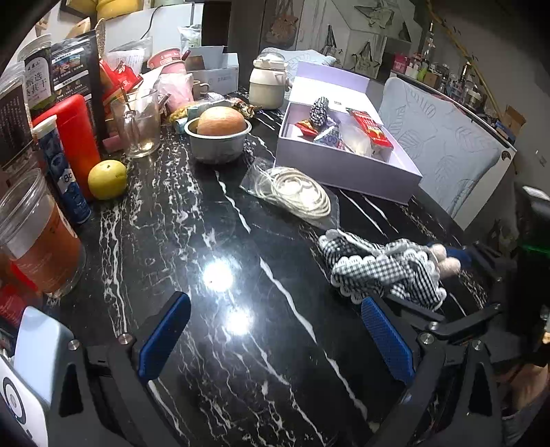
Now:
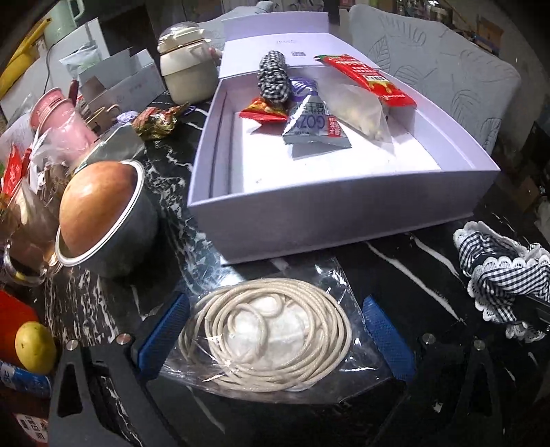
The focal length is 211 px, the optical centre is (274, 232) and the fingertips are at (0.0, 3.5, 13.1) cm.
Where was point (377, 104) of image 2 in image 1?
[368, 141]
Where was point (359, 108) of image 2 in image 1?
[357, 141]
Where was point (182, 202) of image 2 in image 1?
[253, 150]
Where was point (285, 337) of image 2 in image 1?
[308, 194]
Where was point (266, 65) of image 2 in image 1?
[317, 104]
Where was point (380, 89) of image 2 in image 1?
[372, 134]
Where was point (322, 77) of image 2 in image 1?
[345, 120]
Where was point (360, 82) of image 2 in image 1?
[363, 128]
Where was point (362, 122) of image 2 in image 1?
[357, 148]
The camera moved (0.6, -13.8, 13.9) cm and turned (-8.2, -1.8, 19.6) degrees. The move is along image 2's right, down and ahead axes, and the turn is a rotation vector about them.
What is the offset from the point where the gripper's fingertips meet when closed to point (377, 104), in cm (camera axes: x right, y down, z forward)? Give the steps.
Same point in image 1: (368, 141)
Lens distortion: too large to triangulate
Depth ≈ 16.3 cm
Right of the camera ≈ 10.2 cm
Down from the camera ≈ -12.7 cm
From the fingertips = (right, down, depth) − fingertips = (10.2, -12.7, 16.3) − (0.0, 3.5, 13.1) = (10.2, -16.2, 3.2) cm
Is that point where the fingertips would close? no
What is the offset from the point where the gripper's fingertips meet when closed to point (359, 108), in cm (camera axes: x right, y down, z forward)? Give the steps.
Same point in image 1: (357, 141)
Lens distortion: too large to triangulate
Depth ≈ 18.5 cm
Right of the camera ≈ 9.1 cm
Down from the camera ≈ -13.3 cm
From the fingertips = (right, down, depth) − fingertips = (9.1, -13.3, 18.5) − (0.0, 3.5, 13.1) = (9.1, -16.8, 5.4) cm
Is that point where the fingertips would close? no
